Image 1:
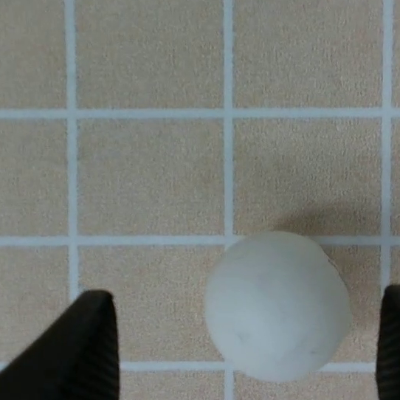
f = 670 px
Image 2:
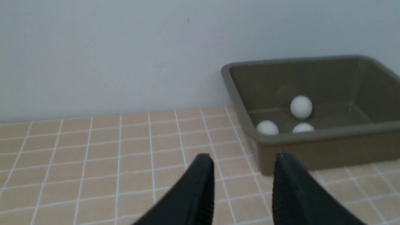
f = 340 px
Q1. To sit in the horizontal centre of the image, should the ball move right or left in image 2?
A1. left

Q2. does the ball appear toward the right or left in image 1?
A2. right

